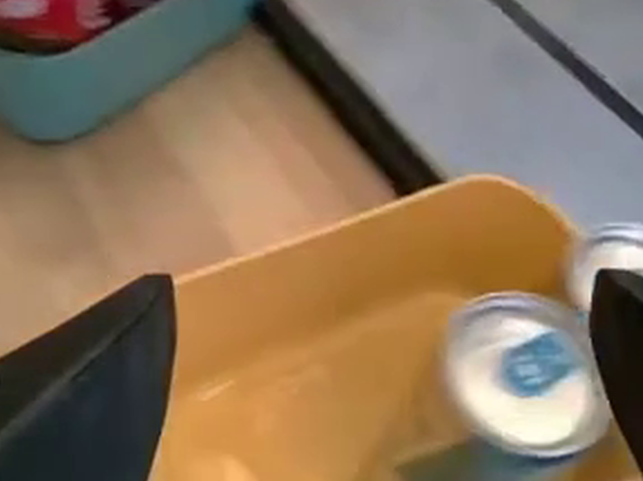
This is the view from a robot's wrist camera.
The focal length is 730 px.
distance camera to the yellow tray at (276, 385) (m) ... 0.347
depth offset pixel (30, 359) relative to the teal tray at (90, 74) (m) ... -0.285
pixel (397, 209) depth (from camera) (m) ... 0.320
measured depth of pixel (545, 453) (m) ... 0.209
